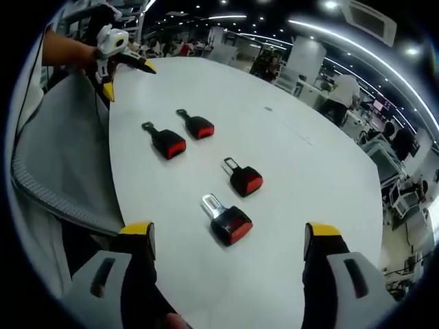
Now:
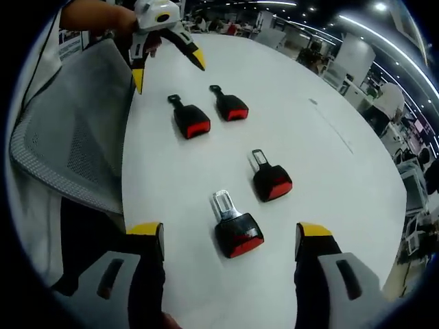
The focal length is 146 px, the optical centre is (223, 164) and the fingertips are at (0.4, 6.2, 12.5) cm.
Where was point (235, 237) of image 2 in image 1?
[229, 228]
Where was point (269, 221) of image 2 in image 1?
[252, 210]
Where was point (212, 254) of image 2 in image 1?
[213, 245]
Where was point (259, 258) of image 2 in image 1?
[253, 240]
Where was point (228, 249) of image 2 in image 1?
[225, 238]
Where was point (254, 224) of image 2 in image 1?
[242, 214]
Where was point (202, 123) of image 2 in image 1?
[178, 144]
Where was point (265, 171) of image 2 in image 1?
[238, 173]
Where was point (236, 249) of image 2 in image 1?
[233, 236]
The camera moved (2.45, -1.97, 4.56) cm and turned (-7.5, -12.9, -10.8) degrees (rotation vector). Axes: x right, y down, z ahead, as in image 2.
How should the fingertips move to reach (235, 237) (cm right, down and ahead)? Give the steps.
Match in image 1: (229, 228)
Lens distortion: too large to triangulate
Estimated depth ≈ 15.1 cm
Right of the camera ≈ 1.4 cm
Down from the camera ≈ 8.4 cm
Offset = (right, down, depth) - fingertips = (1.4, 8.4, 15.1) - (0.4, 6.2, 12.5) = (1.0, 2.2, 2.6) cm
Between the fingers? no
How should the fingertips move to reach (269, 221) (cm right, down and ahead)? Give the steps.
Match in image 1: (252, 210)
Lens distortion: too large to triangulate
Estimated depth ≈ 19.7 cm
Right of the camera ≈ 6.8 cm
Down from the camera ≈ 8.6 cm
Offset = (right, down, depth) - fingertips = (6.8, 8.6, 19.7) - (0.4, 6.2, 12.5) = (6.4, 2.4, 7.2) cm
Between the fingers? no
